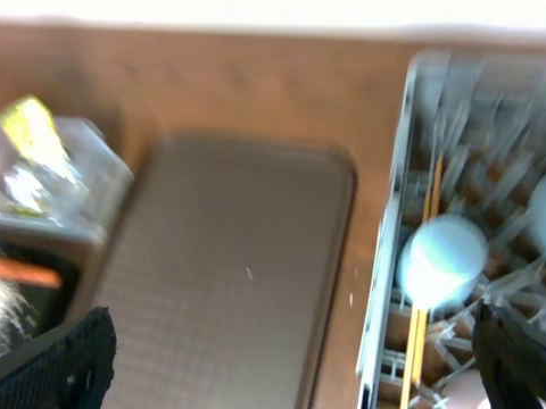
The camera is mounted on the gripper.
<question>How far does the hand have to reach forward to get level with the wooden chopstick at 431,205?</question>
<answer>29.0 cm</answer>
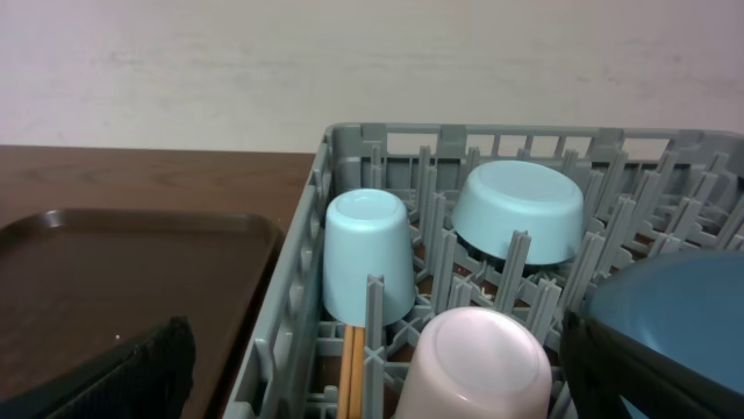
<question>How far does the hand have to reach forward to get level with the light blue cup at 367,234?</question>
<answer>14.7 cm</answer>
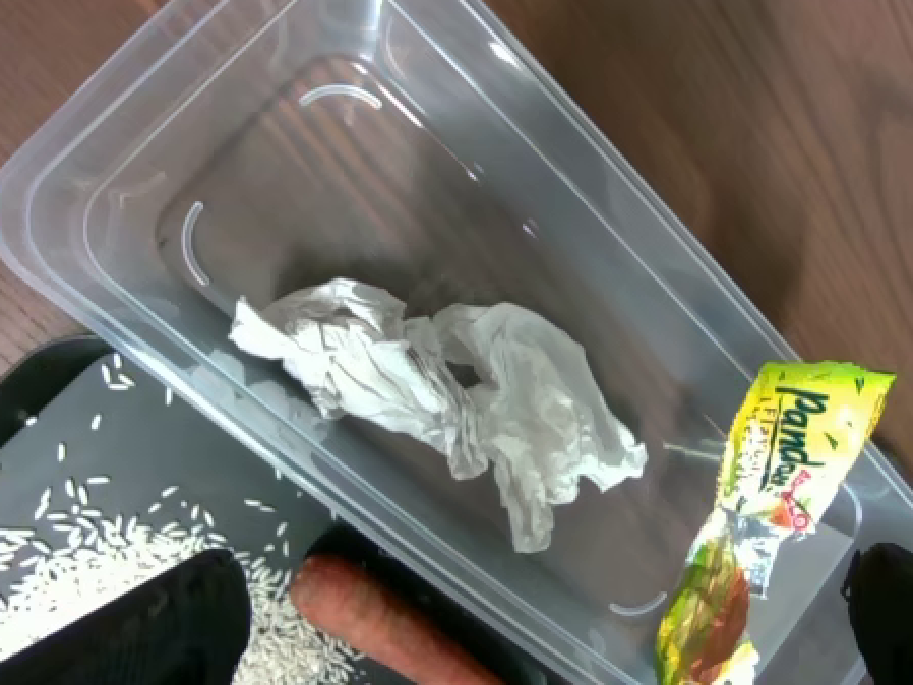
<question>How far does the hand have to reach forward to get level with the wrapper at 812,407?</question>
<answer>12.8 cm</answer>
